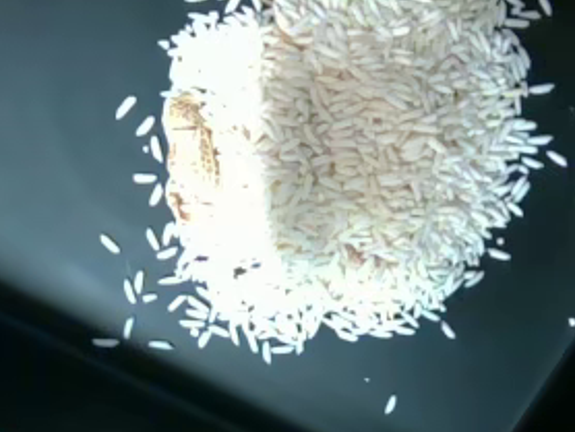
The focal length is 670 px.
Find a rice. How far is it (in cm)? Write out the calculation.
Pixel: (352, 79)
Opposite edges: (217, 157), (527, 121)
Apparent span = sqrt((527 - 217)^2 + (157 - 121)^2) = 312 px
True span ≈ 8.4 cm
Depth = focal length * true span / apparent span = 670 * 8.4 / 312 = 18.0 cm
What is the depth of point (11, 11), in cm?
16.9
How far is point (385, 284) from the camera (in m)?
0.188
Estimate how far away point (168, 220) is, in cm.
18.2
